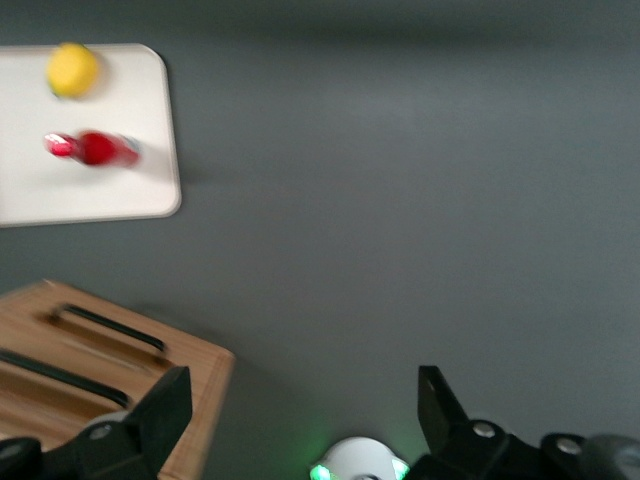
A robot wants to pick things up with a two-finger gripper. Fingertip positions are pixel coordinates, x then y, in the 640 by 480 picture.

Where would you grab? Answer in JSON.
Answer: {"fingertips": [[59, 118], [98, 172]]}

